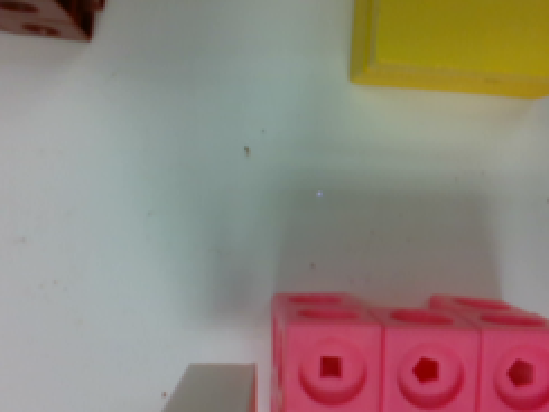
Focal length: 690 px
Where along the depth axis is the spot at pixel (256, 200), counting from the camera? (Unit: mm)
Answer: 175 millimeters
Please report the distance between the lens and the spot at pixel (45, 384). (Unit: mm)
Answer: 173 millimeters
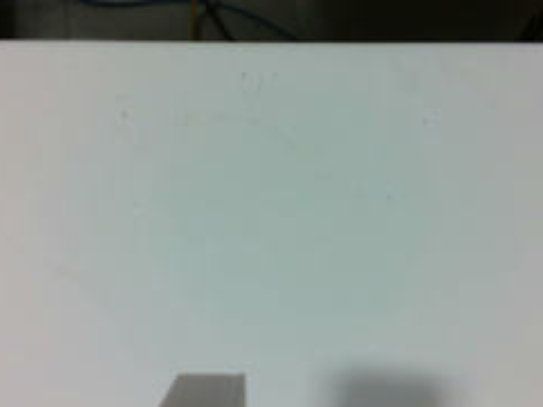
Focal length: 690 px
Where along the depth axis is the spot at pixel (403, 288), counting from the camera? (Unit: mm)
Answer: 328 millimeters
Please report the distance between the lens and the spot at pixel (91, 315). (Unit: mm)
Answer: 331 millimeters
